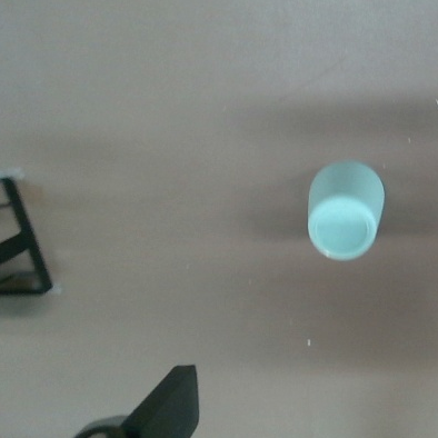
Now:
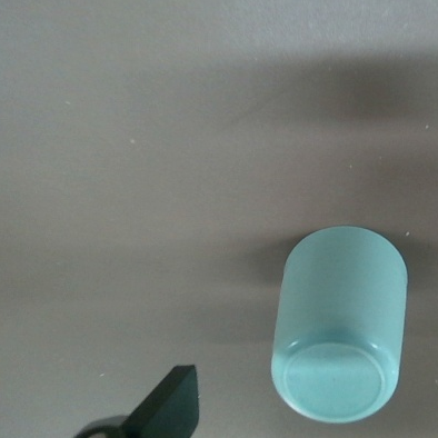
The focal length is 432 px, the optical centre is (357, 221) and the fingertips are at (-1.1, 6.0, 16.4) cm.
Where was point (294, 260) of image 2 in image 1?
[315, 180]
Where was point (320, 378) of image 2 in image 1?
[334, 226]
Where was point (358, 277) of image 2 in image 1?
[354, 182]
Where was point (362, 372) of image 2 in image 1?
[357, 223]
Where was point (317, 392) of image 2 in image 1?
[332, 235]
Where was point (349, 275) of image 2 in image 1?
[349, 180]
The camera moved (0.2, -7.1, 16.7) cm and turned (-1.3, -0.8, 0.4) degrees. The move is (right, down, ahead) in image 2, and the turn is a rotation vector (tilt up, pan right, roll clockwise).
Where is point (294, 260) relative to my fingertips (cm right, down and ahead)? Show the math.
Same point in image 1: (315, 180)
Lens distortion: small
Corrected for the turn = (315, 180) rotated by (1.3, 0.8, -0.4) degrees = (321, 170)
Parallax in y = 170 - 260 = -90 px
Pixels from centre = 170 - 221 = -51 px
Depth = (focal length * move down - pixels from centre * move ahead) / parallax = (432 * (-7.1) - (-51) * 16.7) / (-90) = (-3067.2 - (-851.7)) / (-90) = -2215.5 / (-90) = 24.6 cm
Right of the camera = (x - centre x) * depth / focal length = (294 - 357) * 24.6 / 432 = -3.6 cm
Down from the camera = (y - centre y) * depth / focal length = (260 - 221) * 24.6 / 432 = 2.2 cm
From the fingertips = (right, down, depth) - fingertips = (-3.6, 2.2, 24.6) - (-1.1, 6.0, 16.4) = (-2.5, -3.8, 8.2) cm
Between the fingers? no
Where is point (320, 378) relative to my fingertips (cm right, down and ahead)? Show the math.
Same point in image 1: (334, 226)
Lens distortion: small
Corrected for the turn = (334, 226) rotated by (1.3, 0.8, -0.4) degrees = (340, 216)
Parallax in y = 216 - 378 = -162 px
Pixels from centre = 216 - 221 = -5 px
Depth = (focal length * move down - pixels from centre * move ahead) / parallax = (432 * (-7.1) - (-5) * 16.7) / (-162) = (-3067.2 - (-83.5)) / (-162) = -2983.7 / (-162) = 18.4 cm
Right of the camera = (x - centre x) * depth / focal length = (320 - 357) * 18.4 / 432 = -1.6 cm
Down from the camera = (y - centre y) * depth / focal length = (378 - 221) * 18.4 / 432 = 6.7 cm
From the fingertips = (right, down, depth) - fingertips = (-1.6, 6.7, 18.4) - (-1.1, 6.0, 16.4) = (-0.5, 0.7, 2.0) cm
Between the fingers? no
